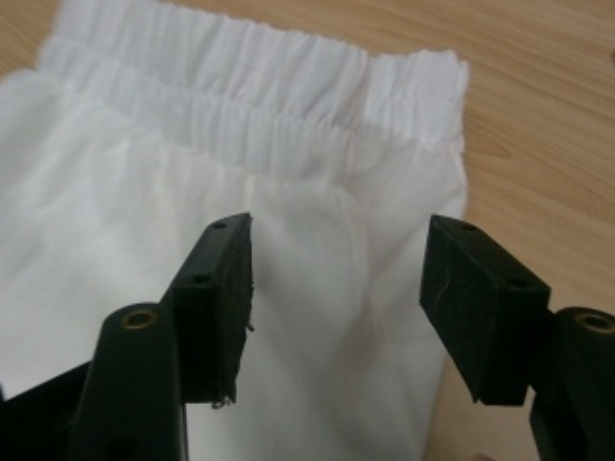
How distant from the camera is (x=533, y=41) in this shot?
226 mm

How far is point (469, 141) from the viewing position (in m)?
0.19

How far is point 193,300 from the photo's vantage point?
0.231 feet

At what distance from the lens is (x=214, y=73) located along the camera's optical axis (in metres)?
0.18

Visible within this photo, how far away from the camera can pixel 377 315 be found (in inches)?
5.05

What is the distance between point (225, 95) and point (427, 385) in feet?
0.44

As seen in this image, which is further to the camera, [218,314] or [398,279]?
[398,279]

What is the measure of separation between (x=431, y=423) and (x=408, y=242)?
0.06 meters

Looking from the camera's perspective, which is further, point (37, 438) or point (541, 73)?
point (541, 73)

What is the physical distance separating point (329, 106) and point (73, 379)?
139 millimetres

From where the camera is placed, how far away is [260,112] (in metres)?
0.17

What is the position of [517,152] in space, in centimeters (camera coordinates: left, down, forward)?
(-9.3, -3.4, 18.6)

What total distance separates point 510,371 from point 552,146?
0.15 m

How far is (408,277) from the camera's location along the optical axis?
0.456 ft

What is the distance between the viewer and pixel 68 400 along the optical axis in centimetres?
6.1

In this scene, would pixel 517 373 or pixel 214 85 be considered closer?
pixel 517 373

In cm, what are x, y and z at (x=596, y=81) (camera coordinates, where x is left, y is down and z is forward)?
(-14.3, -7.4, 20.9)

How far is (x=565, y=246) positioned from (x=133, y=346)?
161 millimetres

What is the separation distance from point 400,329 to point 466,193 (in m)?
0.07

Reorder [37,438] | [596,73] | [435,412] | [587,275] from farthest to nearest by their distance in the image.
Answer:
[596,73] > [587,275] > [435,412] > [37,438]

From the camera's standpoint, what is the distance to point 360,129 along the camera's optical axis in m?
0.17

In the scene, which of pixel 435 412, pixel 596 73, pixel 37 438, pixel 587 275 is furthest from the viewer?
pixel 596 73

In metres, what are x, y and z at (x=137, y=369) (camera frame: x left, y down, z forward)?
(0.024, 0.019, 0.057)
